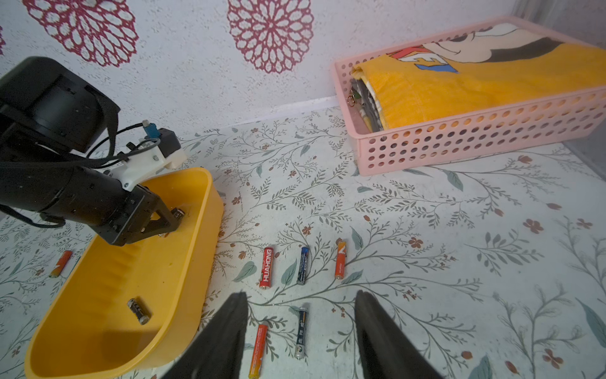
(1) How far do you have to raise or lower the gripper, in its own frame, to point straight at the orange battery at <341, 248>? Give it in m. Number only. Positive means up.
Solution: -0.096
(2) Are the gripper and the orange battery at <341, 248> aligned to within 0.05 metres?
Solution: nope
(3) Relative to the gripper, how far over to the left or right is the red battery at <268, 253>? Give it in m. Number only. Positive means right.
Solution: -0.044
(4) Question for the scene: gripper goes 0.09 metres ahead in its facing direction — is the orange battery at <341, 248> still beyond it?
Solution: yep
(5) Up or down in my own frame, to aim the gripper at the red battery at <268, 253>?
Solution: down
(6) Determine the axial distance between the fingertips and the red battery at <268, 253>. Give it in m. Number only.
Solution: 0.150
